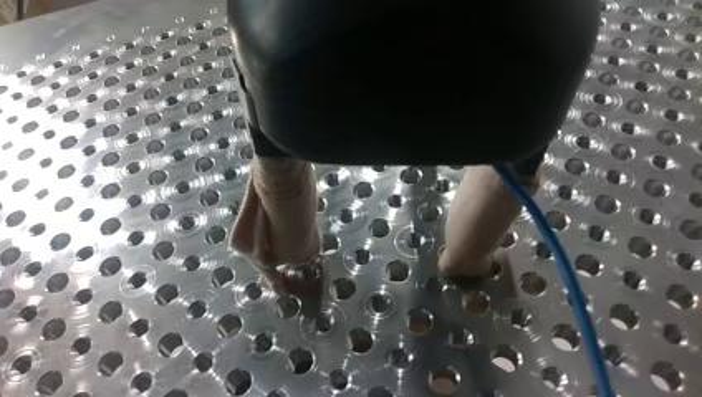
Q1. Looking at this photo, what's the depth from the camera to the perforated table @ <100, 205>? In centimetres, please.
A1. 21.0 centimetres

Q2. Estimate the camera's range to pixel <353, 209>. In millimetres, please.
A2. 194 millimetres

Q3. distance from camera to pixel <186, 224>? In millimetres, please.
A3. 199 millimetres

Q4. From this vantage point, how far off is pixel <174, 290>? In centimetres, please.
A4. 18.1 centimetres

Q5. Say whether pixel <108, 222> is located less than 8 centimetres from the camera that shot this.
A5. no

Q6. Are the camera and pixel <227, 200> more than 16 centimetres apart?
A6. yes

